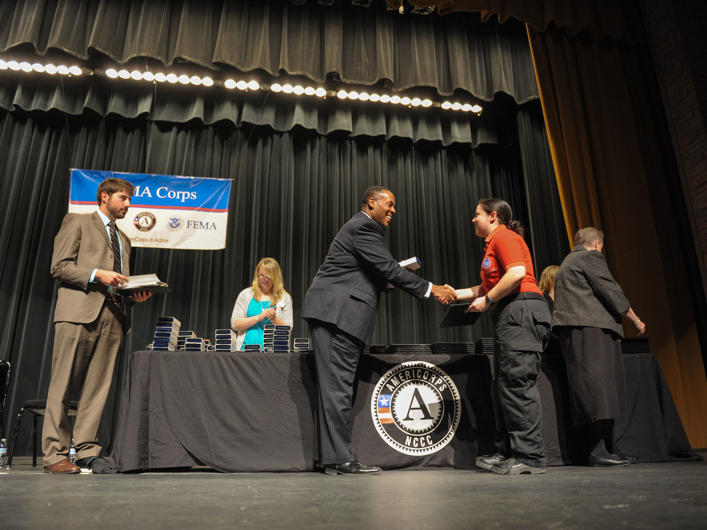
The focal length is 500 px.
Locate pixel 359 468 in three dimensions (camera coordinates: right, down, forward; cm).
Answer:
(3, 105, 259)

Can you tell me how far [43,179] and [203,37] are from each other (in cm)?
270

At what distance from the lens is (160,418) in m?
2.82

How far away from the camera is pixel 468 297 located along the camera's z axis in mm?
3170

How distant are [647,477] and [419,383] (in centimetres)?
131

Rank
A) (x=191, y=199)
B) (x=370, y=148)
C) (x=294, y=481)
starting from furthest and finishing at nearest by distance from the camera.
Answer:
(x=370, y=148) > (x=191, y=199) > (x=294, y=481)

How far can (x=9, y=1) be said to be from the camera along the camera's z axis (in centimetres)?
551

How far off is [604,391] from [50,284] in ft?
19.6

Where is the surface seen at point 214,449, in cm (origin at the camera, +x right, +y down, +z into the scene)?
(-77, 103, 282)

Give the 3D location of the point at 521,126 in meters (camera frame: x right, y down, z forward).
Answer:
(2.20, -1.82, 6.53)

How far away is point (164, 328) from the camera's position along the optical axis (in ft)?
9.86

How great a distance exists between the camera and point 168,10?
5.69 meters

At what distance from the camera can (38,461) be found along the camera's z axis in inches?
188

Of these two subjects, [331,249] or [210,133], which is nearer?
[331,249]

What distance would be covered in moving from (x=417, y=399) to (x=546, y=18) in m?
5.07

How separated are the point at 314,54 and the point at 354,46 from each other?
0.53 meters

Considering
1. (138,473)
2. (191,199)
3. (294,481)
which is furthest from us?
(191,199)

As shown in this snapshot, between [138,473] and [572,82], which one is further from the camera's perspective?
[572,82]

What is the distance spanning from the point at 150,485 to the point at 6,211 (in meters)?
5.63

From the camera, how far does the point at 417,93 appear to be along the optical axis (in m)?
6.68

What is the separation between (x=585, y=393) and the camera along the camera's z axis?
2.81 metres

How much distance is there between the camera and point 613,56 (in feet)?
20.7
